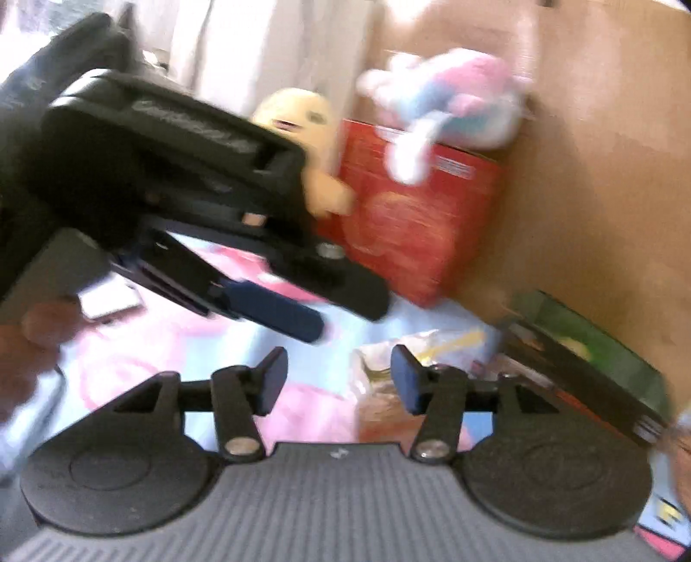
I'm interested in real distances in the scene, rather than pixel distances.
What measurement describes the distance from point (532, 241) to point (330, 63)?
519 mm

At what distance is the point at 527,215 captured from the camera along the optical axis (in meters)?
0.351

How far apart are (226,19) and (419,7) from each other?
473 millimetres

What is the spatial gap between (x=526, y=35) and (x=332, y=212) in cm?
38.1

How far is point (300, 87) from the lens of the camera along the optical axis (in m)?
0.622

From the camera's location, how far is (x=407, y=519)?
38mm

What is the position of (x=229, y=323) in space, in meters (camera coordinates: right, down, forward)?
(-0.097, 0.042, 0.279)

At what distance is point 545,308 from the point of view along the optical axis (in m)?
0.302

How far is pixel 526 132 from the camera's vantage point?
32.8 centimetres

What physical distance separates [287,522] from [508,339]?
0.783 ft

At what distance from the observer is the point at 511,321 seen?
225 millimetres

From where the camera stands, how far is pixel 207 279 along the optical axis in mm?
162

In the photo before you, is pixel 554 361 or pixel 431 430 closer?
pixel 431 430

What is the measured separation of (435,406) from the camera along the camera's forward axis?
0.238ft

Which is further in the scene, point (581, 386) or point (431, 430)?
point (581, 386)

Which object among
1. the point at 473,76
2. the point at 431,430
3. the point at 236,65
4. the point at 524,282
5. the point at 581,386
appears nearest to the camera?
the point at 431,430

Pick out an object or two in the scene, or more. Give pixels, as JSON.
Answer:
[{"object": "box", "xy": [595, 371]}, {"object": "bag", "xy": [384, 368]}]

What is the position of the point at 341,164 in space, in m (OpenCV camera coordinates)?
(0.006, -0.150, 0.407)
